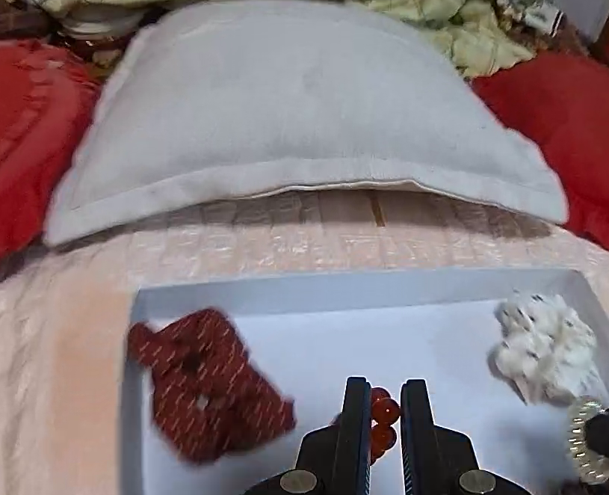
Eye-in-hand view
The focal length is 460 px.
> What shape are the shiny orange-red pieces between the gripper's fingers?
They are round, like small beads.
> How far is the white tray at pixel (314, 294) from where the picture was taken in cm? No need to be exact.
30
> Tell me by how much pixel (501, 223) is farther from the camera than pixel (28, 176). (in cm) No need to be exact.
8
> Checking: how far is pixel (409, 244) from my camera right now in cm? No need to be exact.
37
> Which is at a greater distance from the camera, pixel (329, 252) or pixel (590, 155)?
pixel (590, 155)
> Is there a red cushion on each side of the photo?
Yes, one on each side
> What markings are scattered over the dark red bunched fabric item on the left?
Small light-coloured dashes
